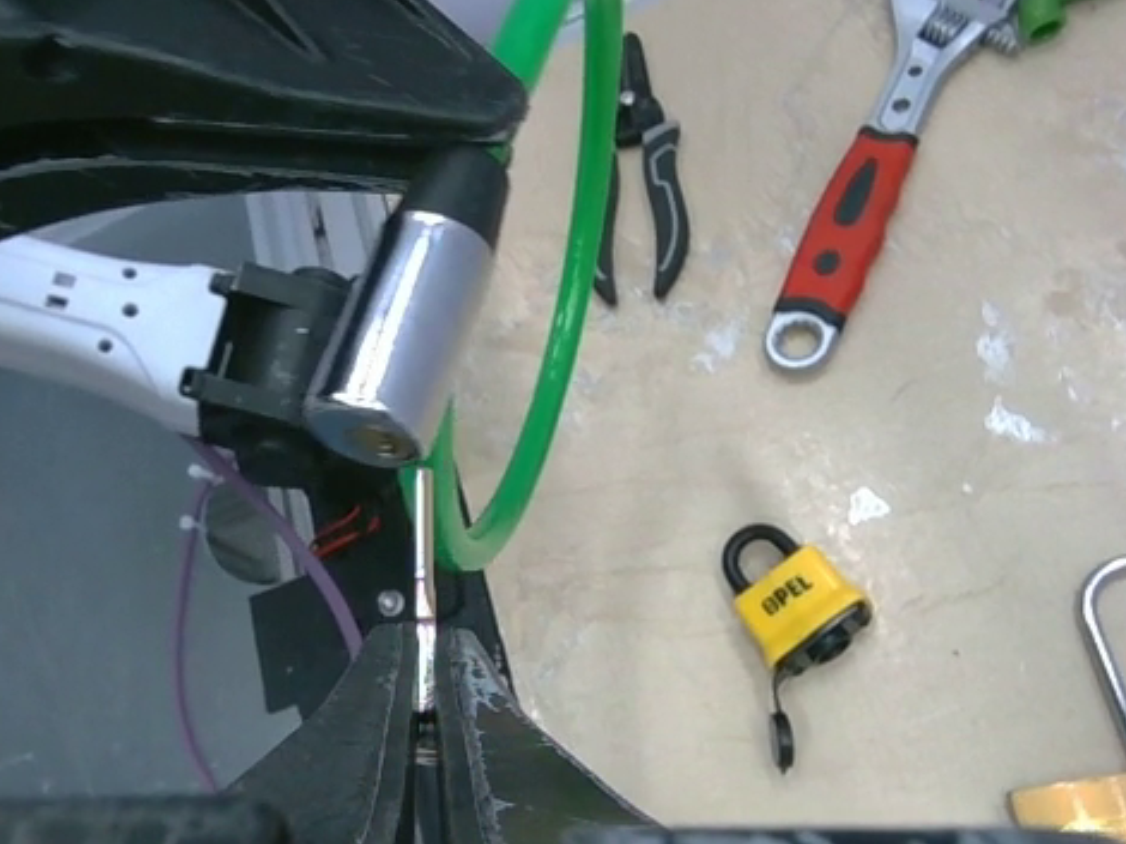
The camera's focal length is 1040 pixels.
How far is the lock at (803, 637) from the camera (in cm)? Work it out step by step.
Physical span ≈ 4.5 cm
Opposite edges: (762, 649), (868, 620)
Span in the image = √((868 − 762)² + (649 − 620)²) = 110 px
Distance from the camera = focal length × physical span / span in the image = 1040 × 4.5 / 110 = 42.5 cm
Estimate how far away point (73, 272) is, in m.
0.435
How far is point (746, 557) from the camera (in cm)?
47.3
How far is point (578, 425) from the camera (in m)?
0.532
